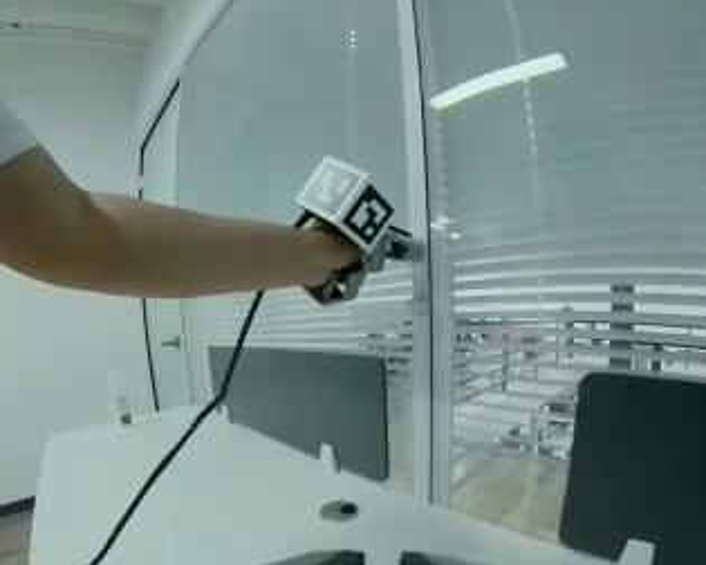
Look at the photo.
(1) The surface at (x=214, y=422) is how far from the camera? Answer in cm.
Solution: 100
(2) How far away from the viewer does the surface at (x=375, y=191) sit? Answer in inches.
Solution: 15
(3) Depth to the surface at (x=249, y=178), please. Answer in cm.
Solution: 97
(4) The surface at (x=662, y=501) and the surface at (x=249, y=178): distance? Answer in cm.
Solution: 110
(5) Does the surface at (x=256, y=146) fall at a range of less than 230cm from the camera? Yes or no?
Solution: Yes.
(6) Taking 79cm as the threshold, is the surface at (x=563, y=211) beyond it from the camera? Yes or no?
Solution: No.
